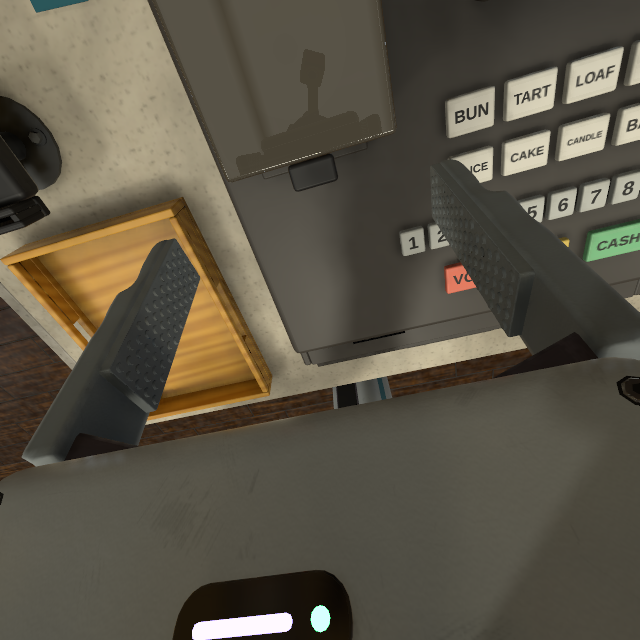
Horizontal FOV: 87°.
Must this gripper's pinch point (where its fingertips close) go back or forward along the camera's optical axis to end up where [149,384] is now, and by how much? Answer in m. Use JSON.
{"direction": "back", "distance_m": 0.036}

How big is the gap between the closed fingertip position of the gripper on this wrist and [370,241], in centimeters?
18.4

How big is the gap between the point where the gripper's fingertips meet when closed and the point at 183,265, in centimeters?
5.3

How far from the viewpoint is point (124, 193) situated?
1.406ft

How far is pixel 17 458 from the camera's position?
2.29m

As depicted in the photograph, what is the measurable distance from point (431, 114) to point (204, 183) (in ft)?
0.93

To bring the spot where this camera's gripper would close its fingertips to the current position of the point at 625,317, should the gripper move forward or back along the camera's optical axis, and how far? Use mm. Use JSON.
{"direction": "back", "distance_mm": 80}

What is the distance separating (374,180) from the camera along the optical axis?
0.28m

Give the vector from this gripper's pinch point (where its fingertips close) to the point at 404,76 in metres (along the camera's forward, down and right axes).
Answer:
(0.100, -0.135, 0.067)

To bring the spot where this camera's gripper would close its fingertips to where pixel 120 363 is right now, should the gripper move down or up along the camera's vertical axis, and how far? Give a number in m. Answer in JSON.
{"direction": "down", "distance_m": 0.051}

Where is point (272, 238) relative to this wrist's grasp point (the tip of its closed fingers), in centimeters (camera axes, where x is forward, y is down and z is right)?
(16.9, -3.6, -3.7)

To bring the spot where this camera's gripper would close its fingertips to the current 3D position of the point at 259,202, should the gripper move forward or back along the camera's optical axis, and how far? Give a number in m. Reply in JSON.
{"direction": "forward", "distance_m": 0.150}

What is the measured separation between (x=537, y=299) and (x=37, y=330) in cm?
69.7

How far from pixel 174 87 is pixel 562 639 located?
18.56 inches

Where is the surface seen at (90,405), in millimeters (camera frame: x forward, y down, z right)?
(86, 22, -59)

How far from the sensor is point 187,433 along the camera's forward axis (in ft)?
7.10

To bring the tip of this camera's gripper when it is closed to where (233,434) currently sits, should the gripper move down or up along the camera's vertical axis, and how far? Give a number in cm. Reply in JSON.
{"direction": "down", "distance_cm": 5.6}

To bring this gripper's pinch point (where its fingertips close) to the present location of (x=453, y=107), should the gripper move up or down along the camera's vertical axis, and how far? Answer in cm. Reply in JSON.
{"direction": "up", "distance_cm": 11.6}

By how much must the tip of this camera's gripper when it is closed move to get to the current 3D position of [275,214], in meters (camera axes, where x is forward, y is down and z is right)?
(0.156, -0.054, -0.032)

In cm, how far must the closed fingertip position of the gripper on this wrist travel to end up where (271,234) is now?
17.5
